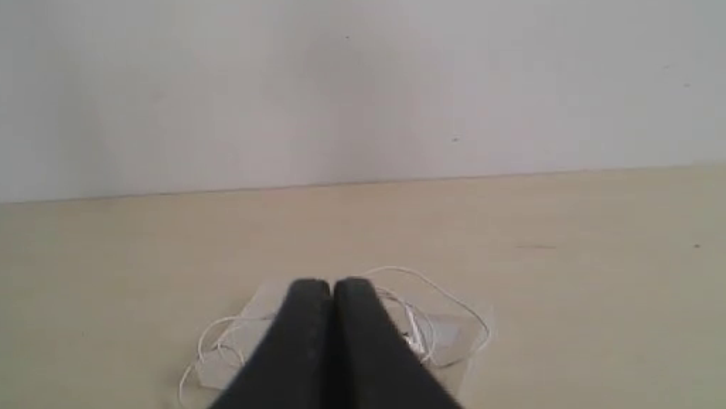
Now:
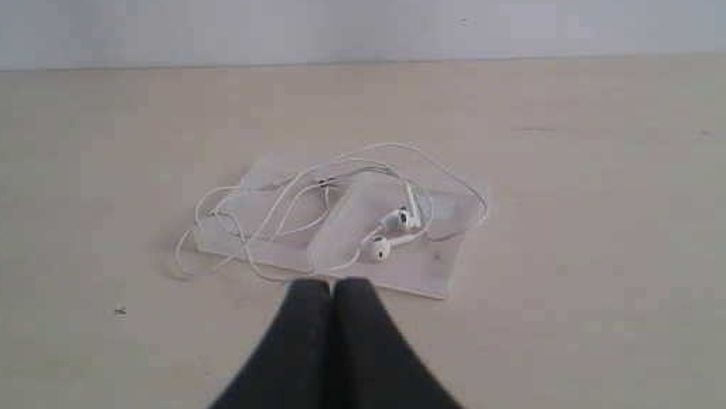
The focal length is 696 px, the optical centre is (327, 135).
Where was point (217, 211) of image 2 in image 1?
[219, 344]
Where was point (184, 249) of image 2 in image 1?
[187, 386]
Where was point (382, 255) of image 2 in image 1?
hidden
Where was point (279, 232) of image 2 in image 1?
hidden
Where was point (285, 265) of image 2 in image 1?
hidden
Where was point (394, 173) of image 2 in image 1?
[394, 297]
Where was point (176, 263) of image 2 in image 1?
[178, 402]
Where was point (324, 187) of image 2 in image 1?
hidden
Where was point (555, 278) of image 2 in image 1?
[561, 405]
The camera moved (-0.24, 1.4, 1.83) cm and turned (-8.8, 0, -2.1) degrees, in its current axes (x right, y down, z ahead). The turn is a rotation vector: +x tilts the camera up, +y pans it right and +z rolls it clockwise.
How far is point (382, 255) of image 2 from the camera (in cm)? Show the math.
Same point in image 1: hidden, so can't triangulate
Depth: about 46.2 cm
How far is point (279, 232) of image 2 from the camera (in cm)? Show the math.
Same point in image 1: hidden, so can't triangulate
Depth: about 50.7 cm
